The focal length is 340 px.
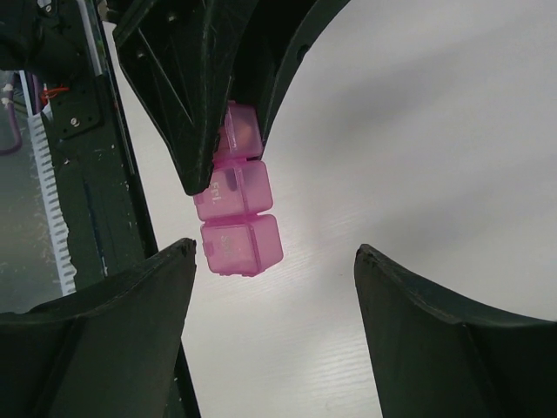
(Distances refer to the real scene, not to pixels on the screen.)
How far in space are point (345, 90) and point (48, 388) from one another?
14.57 inches

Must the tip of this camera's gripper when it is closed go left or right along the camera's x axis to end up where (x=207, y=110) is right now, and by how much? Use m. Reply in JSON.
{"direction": "left", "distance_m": 0.029}

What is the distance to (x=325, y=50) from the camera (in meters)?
0.38

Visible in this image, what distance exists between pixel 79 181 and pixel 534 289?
52.6 centimetres

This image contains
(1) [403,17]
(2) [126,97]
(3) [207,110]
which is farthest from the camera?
(2) [126,97]

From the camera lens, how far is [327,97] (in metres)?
0.38

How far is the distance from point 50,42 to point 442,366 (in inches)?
19.96

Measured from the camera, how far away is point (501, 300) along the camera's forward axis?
321 millimetres

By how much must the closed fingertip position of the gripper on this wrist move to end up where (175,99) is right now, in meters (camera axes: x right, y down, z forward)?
(-0.048, -0.071, 0.015)

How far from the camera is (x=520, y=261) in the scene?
1.050 ft

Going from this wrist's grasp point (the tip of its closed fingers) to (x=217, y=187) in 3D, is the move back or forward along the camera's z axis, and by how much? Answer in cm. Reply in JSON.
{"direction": "forward", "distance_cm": 2.1}

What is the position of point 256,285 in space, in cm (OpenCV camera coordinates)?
(-2.6, 8.5, 37.7)

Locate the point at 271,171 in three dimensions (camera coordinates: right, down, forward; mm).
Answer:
(-10, -41, 385)

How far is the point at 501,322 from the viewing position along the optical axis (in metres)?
0.06

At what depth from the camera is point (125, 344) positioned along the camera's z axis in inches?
3.35

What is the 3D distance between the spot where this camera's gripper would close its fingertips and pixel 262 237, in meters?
0.02

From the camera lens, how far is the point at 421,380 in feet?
0.26

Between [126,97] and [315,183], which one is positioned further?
[126,97]

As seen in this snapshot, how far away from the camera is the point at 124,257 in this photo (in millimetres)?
417

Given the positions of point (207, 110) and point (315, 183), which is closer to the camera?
point (207, 110)

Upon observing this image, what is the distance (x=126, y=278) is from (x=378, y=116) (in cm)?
32.6

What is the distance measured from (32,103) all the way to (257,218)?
1.572 feet

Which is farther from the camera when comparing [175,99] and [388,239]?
[388,239]

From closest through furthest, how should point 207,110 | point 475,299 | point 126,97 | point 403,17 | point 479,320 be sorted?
point 479,320
point 207,110
point 475,299
point 403,17
point 126,97

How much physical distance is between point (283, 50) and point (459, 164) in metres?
0.26

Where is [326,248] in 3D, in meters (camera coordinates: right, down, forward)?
(0.050, 0.043, 0.363)

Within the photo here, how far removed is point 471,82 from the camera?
344 mm
